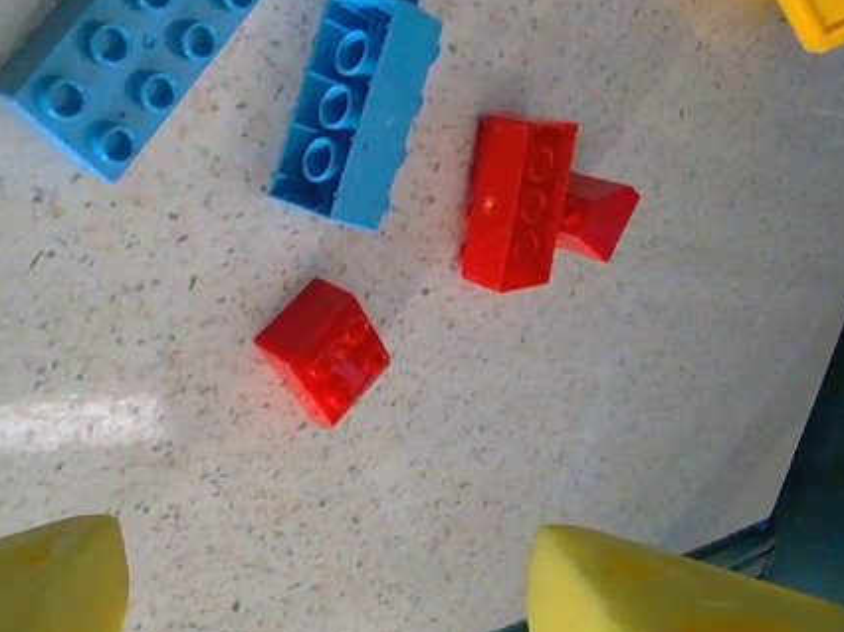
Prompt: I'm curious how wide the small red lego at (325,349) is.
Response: 4.1 centimeters

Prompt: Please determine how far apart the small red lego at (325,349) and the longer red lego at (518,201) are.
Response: 9.3 centimeters

